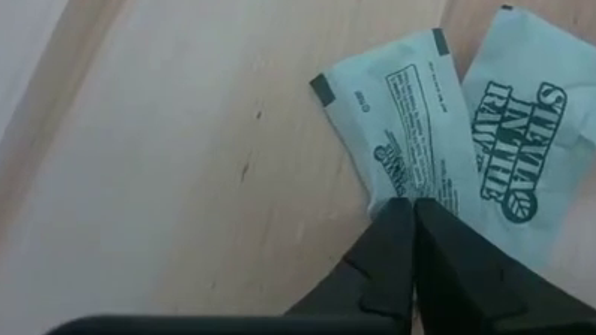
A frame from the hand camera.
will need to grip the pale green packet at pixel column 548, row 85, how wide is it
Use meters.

~0.032 meters

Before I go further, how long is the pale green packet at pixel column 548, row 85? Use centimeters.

~4.7 centimeters

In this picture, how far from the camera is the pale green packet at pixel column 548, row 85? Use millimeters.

~113 millimeters

